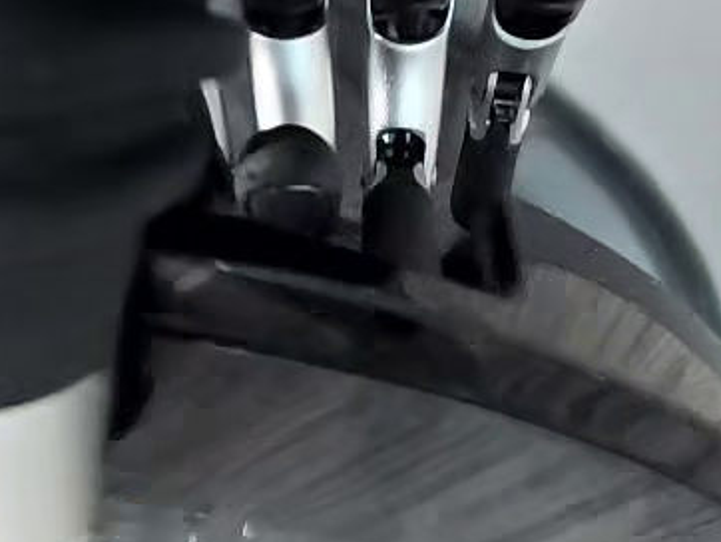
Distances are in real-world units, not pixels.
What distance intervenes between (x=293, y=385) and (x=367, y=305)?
0.019 m

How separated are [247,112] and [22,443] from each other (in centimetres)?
7.3

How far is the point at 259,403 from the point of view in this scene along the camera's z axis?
0.109m

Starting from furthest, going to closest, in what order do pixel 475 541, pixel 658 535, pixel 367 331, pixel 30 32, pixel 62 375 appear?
1. pixel 475 541
2. pixel 658 535
3. pixel 367 331
4. pixel 62 375
5. pixel 30 32

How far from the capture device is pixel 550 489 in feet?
0.581

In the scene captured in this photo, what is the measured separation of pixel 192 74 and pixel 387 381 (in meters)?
0.060

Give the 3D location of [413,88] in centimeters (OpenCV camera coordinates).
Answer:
(1.1, -3.6, 13.0)

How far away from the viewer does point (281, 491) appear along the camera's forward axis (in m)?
0.127

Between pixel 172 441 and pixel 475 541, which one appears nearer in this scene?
pixel 172 441

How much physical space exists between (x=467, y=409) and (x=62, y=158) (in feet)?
0.256

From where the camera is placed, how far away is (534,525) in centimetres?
19.2

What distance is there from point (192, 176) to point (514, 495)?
0.148m

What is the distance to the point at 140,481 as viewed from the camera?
4.70 inches

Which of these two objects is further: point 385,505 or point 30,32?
point 385,505

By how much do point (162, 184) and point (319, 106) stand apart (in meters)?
0.064

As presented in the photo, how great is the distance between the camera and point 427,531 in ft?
0.635

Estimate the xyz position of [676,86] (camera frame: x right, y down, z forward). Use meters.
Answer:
(0.088, -0.051, 0.182)

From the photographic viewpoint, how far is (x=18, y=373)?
0.070 m

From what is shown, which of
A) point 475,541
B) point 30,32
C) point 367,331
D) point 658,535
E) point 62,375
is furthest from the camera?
point 475,541

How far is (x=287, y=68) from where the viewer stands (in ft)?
0.391

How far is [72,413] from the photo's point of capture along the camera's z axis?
0.078 meters

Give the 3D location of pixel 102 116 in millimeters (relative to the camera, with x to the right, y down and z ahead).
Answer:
(-25, -15, 60)

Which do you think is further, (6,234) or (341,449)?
(341,449)
